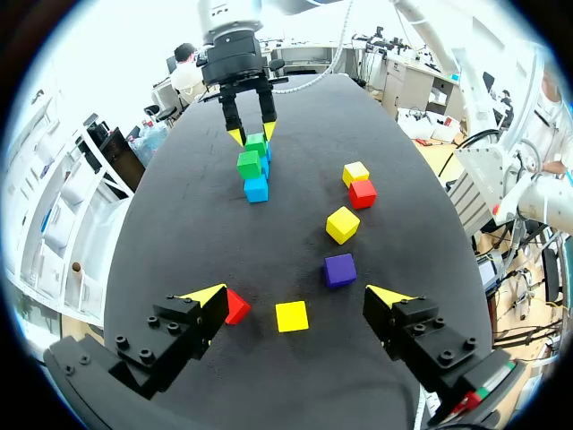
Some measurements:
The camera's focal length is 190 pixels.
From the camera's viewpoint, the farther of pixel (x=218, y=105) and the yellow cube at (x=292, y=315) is pixel (x=218, y=105).
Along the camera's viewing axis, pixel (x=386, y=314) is 7.5 cm out.
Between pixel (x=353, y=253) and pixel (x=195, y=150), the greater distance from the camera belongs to pixel (x=195, y=150).
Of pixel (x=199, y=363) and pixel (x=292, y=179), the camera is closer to pixel (x=199, y=363).
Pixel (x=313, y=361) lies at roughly 16.6 cm from the camera.
